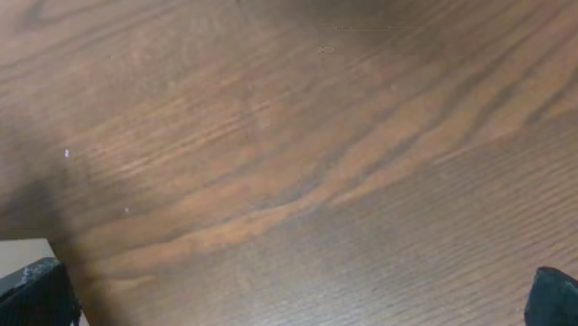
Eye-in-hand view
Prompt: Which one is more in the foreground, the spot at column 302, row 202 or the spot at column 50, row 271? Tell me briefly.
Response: The spot at column 50, row 271 is closest.

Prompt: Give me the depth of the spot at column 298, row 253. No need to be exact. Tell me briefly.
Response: That's 0.33 meters.

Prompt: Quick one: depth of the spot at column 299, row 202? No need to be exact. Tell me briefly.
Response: I'd say 0.34 meters.

